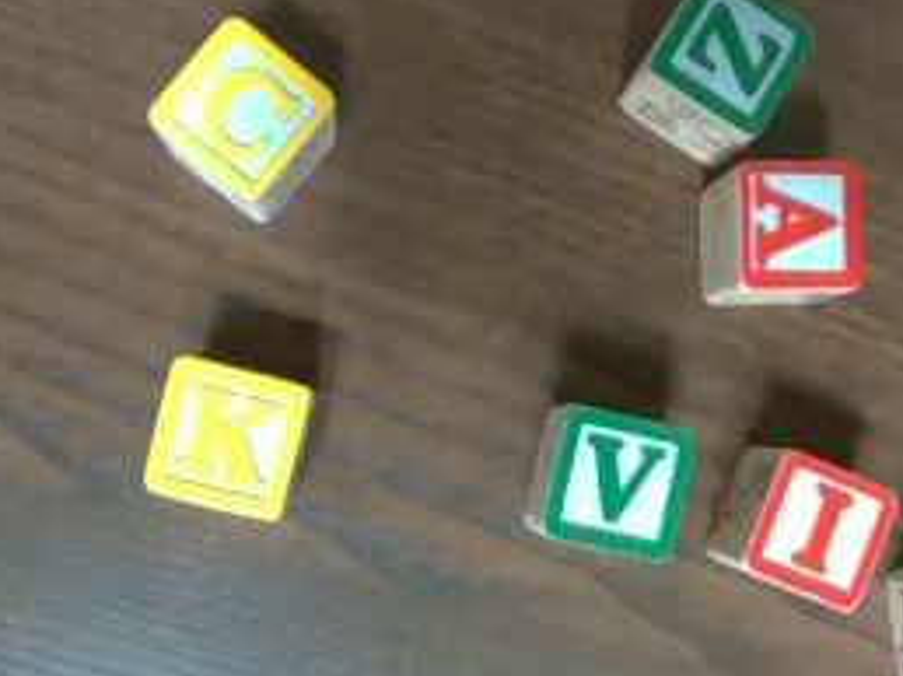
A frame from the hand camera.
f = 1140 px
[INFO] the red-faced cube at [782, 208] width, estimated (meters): 0.036
